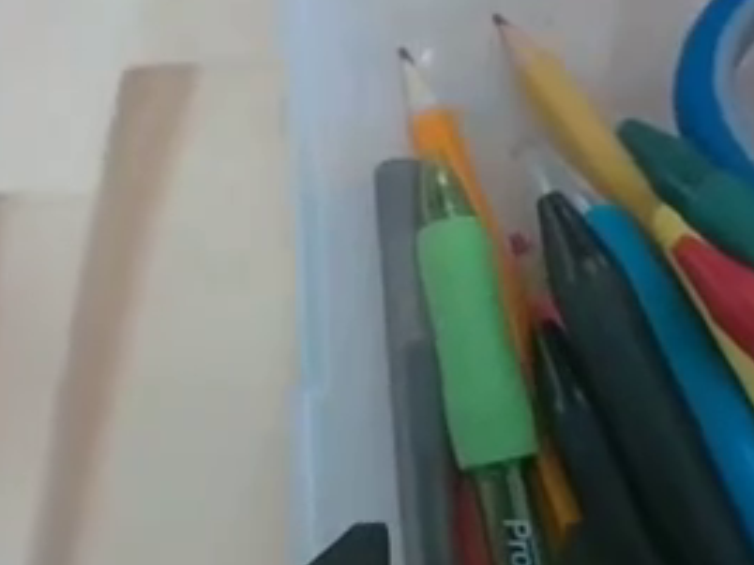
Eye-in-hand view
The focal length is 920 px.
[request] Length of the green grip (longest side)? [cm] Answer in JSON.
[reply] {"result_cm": 3.4}
